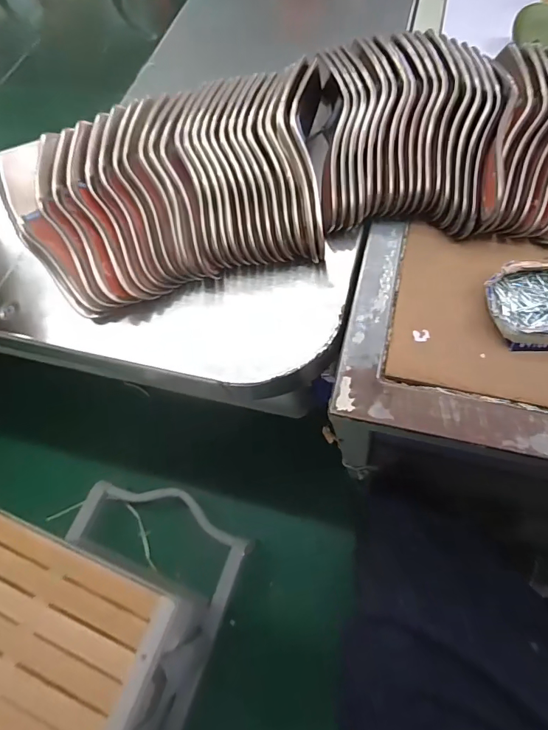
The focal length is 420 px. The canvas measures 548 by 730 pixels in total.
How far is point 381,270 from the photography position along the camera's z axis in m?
0.426

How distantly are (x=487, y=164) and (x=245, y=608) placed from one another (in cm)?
103.3

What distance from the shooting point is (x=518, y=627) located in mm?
528

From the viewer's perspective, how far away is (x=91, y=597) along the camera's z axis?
2.358 feet

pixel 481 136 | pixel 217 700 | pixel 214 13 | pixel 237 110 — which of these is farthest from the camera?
pixel 217 700

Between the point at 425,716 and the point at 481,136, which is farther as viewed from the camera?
the point at 425,716

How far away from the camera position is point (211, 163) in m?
0.433

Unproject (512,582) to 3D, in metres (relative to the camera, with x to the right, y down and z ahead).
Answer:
(0.317, 0.276, 0.578)

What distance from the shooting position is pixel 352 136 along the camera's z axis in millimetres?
413

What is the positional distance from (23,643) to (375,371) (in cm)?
65.4

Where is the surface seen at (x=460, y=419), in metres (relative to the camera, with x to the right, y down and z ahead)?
(0.167, 0.044, 0.371)

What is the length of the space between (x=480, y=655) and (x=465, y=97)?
0.601 meters

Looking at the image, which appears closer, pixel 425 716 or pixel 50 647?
pixel 425 716

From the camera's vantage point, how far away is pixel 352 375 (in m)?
0.404

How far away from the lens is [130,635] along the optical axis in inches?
27.37

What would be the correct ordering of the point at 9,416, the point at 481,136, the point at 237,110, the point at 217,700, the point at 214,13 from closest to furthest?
the point at 481,136
the point at 237,110
the point at 214,13
the point at 217,700
the point at 9,416

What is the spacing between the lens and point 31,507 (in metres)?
1.298

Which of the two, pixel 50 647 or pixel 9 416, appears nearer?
pixel 50 647

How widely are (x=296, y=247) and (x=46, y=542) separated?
633 mm

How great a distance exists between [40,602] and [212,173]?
667 millimetres

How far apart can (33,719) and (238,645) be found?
452 mm

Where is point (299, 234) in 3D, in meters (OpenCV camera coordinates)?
(0.026, -0.137, 0.411)

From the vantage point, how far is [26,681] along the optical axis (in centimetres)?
70.3
